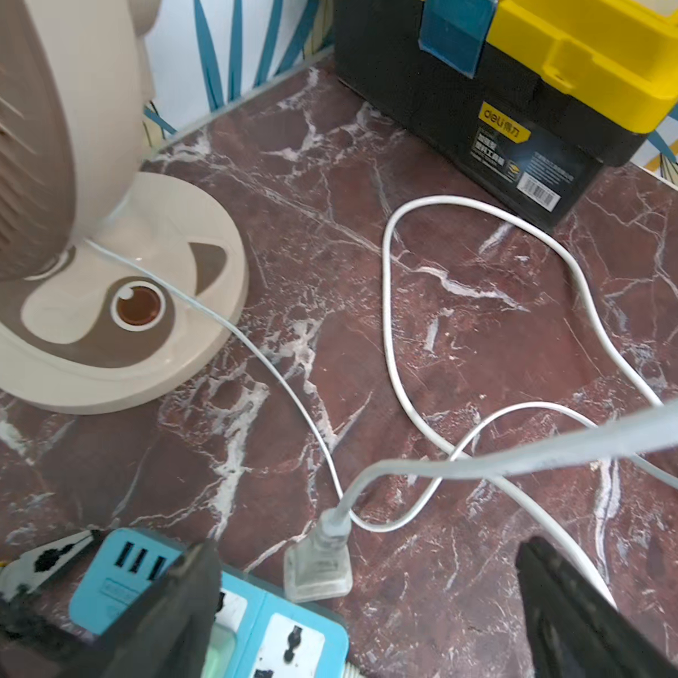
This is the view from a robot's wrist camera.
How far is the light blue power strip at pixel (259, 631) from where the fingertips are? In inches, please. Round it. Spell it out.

seven inches

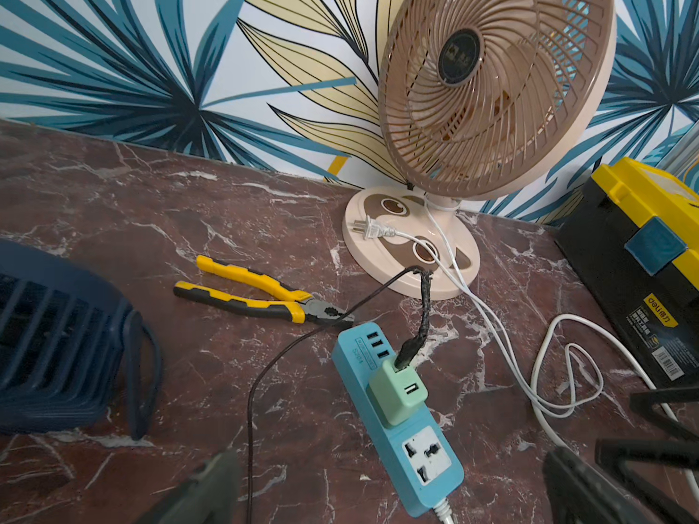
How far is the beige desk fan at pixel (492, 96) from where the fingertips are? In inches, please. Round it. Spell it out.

twelve inches

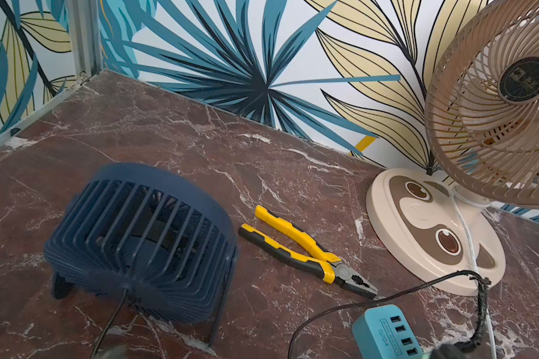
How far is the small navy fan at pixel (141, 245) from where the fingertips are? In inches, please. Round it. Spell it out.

six inches

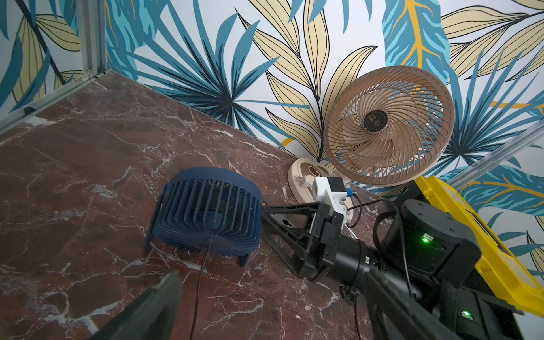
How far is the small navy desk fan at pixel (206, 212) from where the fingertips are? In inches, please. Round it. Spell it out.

five inches

